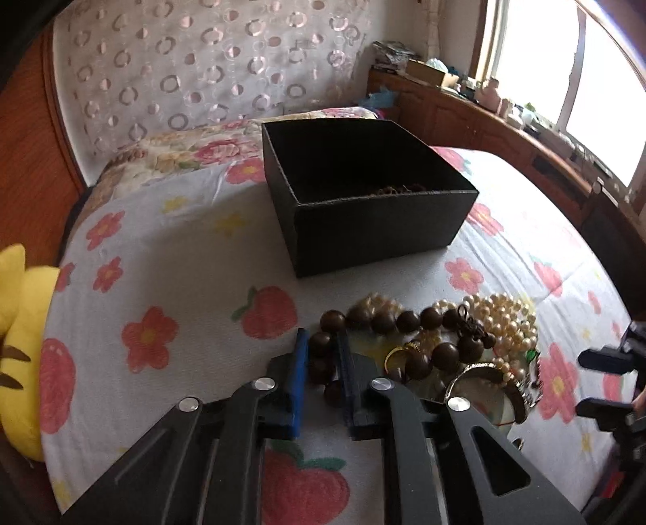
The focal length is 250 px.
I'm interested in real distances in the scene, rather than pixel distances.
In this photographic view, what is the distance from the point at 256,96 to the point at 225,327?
197.1 cm

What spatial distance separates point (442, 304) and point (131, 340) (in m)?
0.199

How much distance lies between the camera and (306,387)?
0.115 m

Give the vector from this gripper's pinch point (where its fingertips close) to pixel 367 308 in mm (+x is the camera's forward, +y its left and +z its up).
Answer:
(0, -24, 17)

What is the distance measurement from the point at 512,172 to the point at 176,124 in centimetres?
198.1

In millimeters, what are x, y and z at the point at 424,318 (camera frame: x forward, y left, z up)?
(123, -54, -23)

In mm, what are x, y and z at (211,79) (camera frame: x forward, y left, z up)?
(1211, 781, 1377)

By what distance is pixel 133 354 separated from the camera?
113mm

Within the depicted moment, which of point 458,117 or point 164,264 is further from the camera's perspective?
point 458,117

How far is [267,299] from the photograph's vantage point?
0.145m

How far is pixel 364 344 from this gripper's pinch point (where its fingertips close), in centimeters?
2.3

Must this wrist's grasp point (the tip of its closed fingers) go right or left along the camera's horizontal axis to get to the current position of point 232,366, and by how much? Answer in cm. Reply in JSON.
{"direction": "left", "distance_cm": 4.7}

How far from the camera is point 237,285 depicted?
0.489 ft

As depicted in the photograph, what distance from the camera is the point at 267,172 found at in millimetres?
182

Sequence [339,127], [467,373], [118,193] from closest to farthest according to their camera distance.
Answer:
[467,373], [339,127], [118,193]

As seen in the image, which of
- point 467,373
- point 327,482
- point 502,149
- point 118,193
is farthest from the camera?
point 502,149

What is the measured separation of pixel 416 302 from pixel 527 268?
0.141 meters

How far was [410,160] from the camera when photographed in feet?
0.634

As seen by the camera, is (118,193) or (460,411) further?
(118,193)

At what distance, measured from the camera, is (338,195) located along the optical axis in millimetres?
209

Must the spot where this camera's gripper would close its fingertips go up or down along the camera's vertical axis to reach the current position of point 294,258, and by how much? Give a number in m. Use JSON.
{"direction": "up", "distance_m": 0.045}

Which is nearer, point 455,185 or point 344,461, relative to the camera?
point 344,461

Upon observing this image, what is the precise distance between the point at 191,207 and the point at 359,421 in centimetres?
21.0

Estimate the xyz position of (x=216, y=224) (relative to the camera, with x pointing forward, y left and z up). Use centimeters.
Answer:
(18.2, 8.4, 4.0)

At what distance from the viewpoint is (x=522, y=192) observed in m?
0.278

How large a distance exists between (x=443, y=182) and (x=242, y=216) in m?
0.161

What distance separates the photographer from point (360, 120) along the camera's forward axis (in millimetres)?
196
